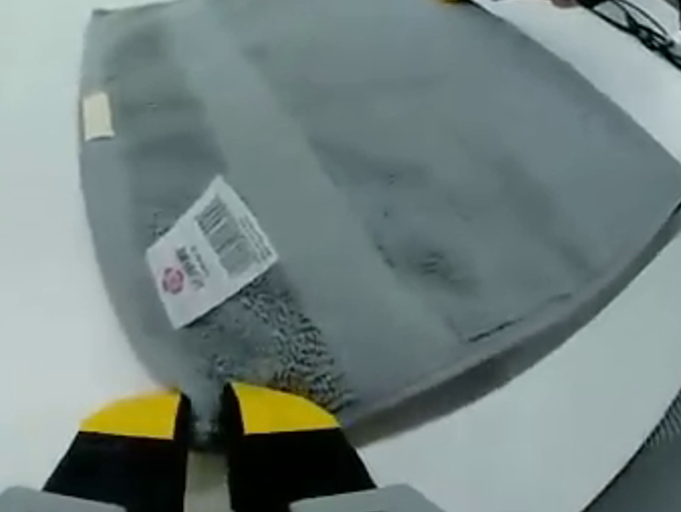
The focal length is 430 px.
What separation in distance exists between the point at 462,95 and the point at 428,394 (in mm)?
180

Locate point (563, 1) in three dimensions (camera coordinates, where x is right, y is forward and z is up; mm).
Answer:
(220, 298, 210)

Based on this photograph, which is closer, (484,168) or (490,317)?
(490,317)

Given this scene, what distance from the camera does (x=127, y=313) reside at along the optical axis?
0.435 feet

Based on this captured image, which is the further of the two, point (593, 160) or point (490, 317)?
point (593, 160)

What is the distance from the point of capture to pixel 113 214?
0.155 m

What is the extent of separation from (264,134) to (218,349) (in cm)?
10.8

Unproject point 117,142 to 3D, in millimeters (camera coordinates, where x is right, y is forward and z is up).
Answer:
(-105, 178, 54)

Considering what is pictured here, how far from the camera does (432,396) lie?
0.439 feet

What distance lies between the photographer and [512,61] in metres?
0.287

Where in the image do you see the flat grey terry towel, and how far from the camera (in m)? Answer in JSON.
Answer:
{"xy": [381, 170], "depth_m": 0.187}

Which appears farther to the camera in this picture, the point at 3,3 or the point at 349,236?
the point at 3,3

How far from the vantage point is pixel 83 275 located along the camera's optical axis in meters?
0.140

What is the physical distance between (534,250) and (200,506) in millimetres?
157

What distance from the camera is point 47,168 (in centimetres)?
16.8

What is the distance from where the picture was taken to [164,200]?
0.158 meters

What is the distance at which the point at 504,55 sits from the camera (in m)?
0.290
